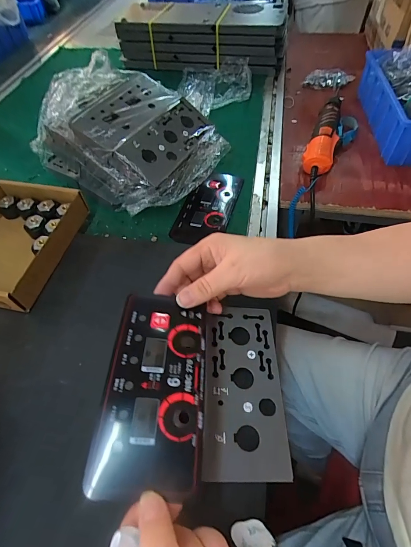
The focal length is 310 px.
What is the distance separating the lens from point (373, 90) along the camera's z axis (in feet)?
2.170

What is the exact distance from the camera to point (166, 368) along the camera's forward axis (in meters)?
0.235

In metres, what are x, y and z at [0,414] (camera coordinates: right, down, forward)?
(-0.196, 0.135, 0.294)

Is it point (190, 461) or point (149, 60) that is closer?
point (190, 461)

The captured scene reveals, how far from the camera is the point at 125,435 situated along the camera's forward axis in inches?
8.06

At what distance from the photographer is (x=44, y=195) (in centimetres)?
43.7

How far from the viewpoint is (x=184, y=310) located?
272 millimetres

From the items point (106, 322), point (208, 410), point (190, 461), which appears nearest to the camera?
point (190, 461)

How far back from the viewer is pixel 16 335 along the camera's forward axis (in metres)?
0.345

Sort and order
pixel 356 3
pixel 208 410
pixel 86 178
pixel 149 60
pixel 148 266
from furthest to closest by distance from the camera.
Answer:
pixel 356 3 → pixel 149 60 → pixel 86 178 → pixel 148 266 → pixel 208 410

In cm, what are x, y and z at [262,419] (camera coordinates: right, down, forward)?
(5.0, 12.8, 27.0)

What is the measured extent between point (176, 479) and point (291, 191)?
455mm

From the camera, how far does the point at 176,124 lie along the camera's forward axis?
44.3 centimetres

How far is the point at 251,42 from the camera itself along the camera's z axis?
2.180 ft

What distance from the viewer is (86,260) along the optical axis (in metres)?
0.402

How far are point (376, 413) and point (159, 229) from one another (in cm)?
39.7

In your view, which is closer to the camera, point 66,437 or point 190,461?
point 190,461

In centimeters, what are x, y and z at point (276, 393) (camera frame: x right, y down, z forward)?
(6.5, 11.0, 28.4)

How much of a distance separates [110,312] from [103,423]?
0.557 feet

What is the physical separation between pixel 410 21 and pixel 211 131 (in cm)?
59.9

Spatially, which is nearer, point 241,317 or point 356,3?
point 241,317

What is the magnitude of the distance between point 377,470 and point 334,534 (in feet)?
0.454

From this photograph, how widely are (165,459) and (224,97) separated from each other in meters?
0.665
